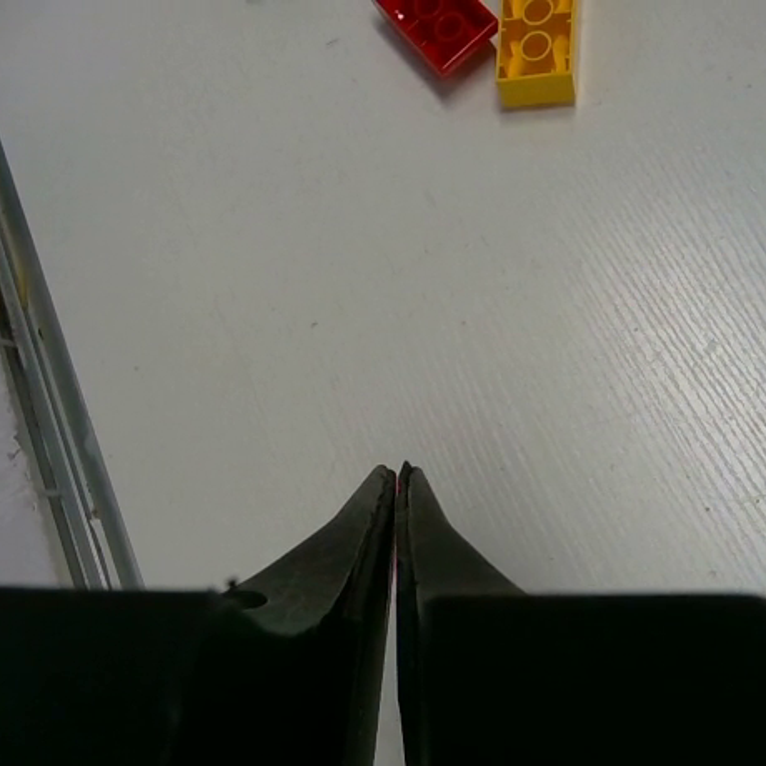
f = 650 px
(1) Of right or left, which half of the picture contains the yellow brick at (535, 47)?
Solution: Right
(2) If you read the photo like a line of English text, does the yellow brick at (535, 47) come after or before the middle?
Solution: After
